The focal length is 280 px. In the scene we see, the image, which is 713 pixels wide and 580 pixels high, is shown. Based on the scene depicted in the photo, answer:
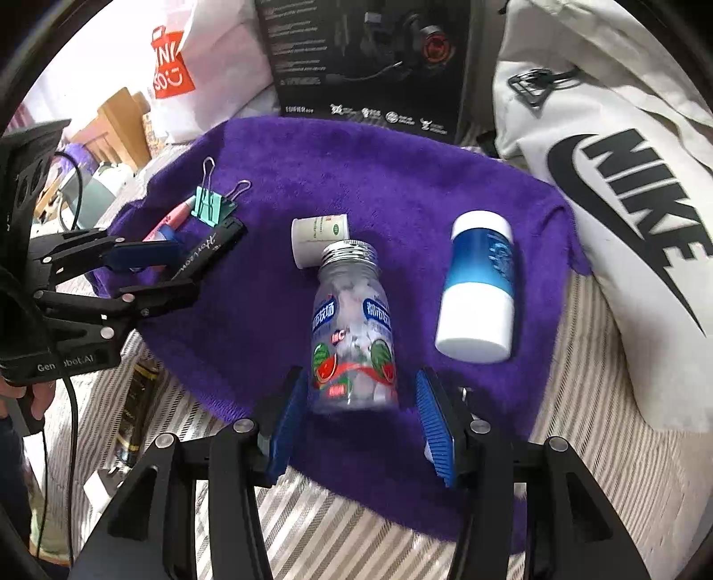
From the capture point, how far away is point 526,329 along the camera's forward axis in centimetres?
11.7

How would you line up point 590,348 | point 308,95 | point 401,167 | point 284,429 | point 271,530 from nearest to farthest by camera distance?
point 284,429, point 271,530, point 590,348, point 401,167, point 308,95

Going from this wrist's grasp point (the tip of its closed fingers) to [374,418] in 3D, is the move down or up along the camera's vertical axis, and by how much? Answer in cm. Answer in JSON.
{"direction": "down", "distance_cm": 1.8}

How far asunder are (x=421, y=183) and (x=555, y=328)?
0.136 meters

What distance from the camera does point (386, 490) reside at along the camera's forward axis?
103mm

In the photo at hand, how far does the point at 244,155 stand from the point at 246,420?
9.94 inches

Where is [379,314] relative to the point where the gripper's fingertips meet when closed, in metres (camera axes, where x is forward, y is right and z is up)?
(-0.014, 0.006, 0.032)

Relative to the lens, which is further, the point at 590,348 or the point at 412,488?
the point at 590,348

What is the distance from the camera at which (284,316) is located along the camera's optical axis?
0.501ft

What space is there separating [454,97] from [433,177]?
91 mm

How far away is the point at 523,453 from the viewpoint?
0.064 meters

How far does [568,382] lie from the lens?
12.4 centimetres

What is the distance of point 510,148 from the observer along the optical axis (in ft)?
0.559

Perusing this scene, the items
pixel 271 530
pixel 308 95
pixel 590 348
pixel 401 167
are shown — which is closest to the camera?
pixel 271 530

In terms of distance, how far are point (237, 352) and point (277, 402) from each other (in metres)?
0.072

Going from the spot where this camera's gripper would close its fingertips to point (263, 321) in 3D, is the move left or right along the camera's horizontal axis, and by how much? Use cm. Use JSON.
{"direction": "left", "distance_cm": 5.8}

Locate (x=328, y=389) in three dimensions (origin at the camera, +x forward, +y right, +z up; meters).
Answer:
(0.101, -0.013, -0.033)

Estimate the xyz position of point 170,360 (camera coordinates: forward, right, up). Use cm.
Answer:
(11.0, -9.5, -2.8)

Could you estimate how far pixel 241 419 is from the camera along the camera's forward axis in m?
0.075

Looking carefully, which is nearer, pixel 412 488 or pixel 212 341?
pixel 412 488

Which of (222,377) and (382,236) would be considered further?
(382,236)

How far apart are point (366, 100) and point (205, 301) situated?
0.762ft

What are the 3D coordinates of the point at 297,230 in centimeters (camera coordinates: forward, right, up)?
(14.4, -3.5, 4.0)

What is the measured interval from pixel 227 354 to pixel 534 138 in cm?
24.9

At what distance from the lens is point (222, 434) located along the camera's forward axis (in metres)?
0.067

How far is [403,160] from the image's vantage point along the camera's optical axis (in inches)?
7.19

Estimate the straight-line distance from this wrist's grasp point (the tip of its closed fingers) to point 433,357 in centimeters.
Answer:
3.7
